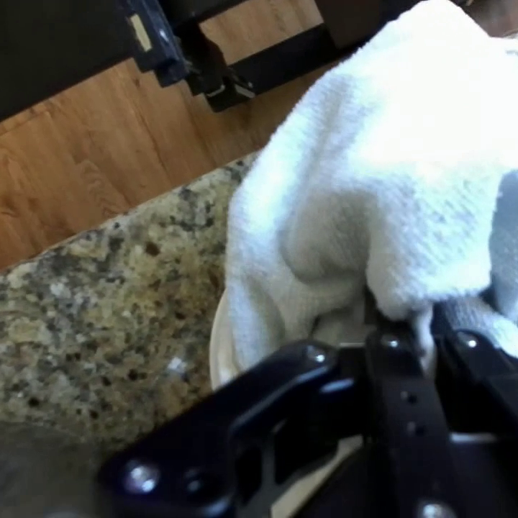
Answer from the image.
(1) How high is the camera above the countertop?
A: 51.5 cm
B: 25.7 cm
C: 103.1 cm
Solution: B
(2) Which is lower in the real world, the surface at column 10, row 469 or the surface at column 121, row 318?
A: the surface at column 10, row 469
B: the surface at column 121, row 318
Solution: B
